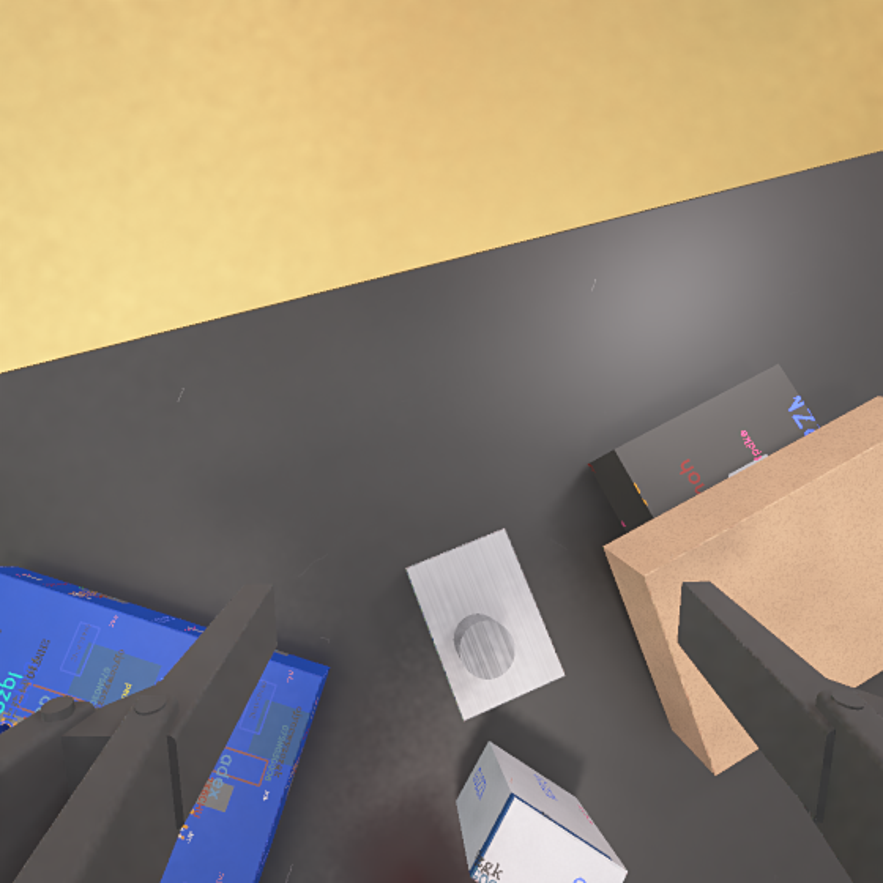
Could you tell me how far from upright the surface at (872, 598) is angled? Roughly 64°.
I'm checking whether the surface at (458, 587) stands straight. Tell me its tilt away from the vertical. Roughly 90°.
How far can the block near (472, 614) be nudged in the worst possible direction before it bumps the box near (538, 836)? Roughly 0.7 inches.
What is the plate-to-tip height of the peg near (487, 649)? Roughly 1.2 inches.
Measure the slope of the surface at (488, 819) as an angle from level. Roughly 90°.
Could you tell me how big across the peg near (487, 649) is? Roughly 0.8 inches.
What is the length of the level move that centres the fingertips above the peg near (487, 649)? Roughly 0.9 inches.
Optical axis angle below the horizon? Roughly 78°.
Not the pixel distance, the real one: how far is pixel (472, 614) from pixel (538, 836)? Roughly 3.2 inches.
